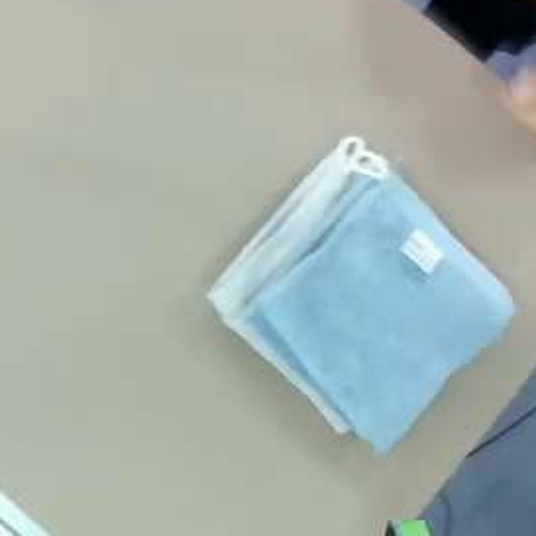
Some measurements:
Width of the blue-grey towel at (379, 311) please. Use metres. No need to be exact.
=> Approximately 0.20 metres.
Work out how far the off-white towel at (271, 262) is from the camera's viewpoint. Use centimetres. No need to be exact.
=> Approximately 59 centimetres.
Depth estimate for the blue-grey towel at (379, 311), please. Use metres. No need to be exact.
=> Approximately 0.58 metres.
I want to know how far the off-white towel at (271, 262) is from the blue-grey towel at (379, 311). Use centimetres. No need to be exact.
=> Approximately 10 centimetres.
